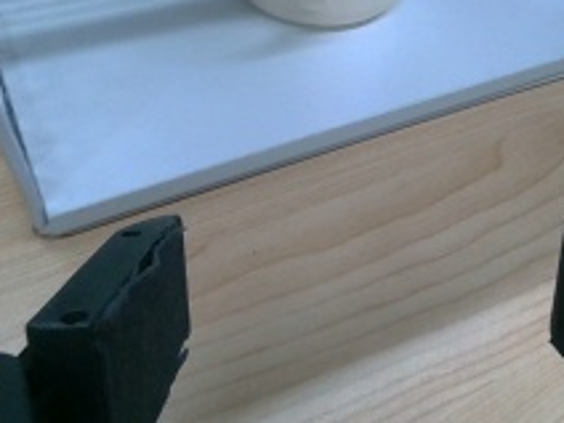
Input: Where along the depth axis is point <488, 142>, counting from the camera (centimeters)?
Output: I'd estimate 24.6 cm.
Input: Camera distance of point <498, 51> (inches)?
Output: Approximately 10.2 in.
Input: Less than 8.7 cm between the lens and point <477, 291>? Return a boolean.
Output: False
